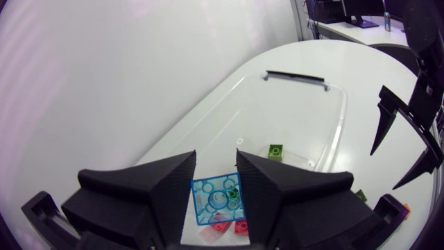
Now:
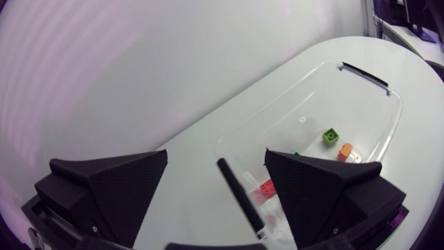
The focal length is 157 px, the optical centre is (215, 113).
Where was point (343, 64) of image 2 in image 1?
[267, 72]
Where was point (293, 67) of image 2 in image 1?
[225, 89]
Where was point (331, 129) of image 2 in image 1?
[271, 145]
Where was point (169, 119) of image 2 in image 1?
[109, 162]
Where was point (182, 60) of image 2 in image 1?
[111, 100]
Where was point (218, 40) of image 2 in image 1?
[144, 74]
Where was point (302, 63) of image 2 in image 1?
[234, 82]
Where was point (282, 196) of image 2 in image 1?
on the gripper
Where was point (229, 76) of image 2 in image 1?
[161, 109]
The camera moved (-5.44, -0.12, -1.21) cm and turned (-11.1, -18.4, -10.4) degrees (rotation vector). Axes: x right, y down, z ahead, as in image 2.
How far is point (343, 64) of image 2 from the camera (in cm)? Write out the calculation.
Same point in image 1: (267, 72)
Lens distortion: too large to triangulate
Depth: about 21.0 cm
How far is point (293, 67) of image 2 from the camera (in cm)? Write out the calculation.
Same point in image 1: (225, 89)
Lens distortion: too large to triangulate
Depth: about 56.1 cm
